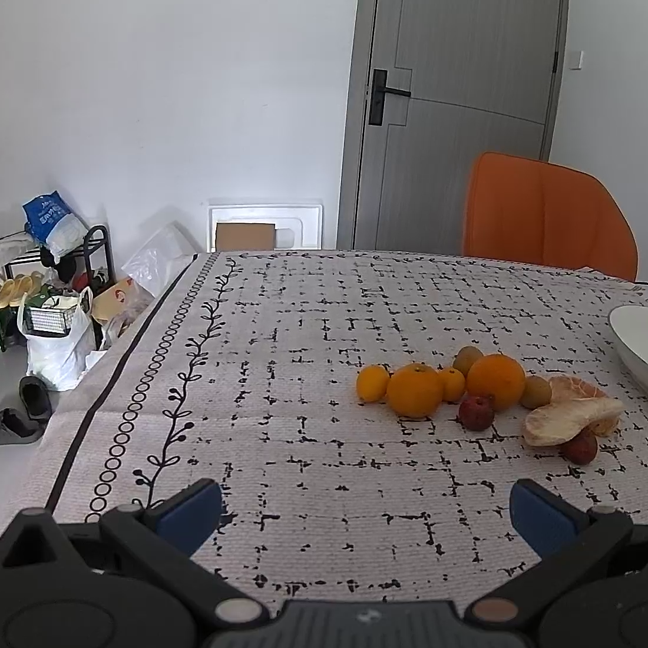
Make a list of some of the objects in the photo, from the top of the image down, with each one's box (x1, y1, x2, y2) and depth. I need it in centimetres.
- orange chair: [464, 152, 637, 280]; 82.5 cm
- blue plastic bag: [23, 191, 87, 262]; 132.2 cm
- white plastic bag: [122, 223, 195, 298]; 148.3 cm
- white plastic bag: [18, 287, 96, 392]; 134.4 cm
- peeled pale fruit: [452, 345, 483, 376]; 33.5 cm
- orange fruit: [466, 353, 525, 412]; 29.7 cm
- orange fruit: [386, 363, 444, 419]; 28.8 cm
- orange fruit: [356, 365, 391, 403]; 30.2 cm
- orange fruit: [438, 368, 466, 404]; 30.7 cm
- peeled pale fruit: [547, 375, 620, 437]; 32.6 cm
- black shoe: [19, 376, 53, 425]; 131.7 cm
- peeled pale fruit: [520, 376, 553, 410]; 31.2 cm
- dark red fruit: [457, 396, 495, 431]; 28.9 cm
- peeled pale fruit: [523, 397, 624, 447]; 26.8 cm
- peeled pale fruit: [560, 427, 599, 465]; 26.6 cm

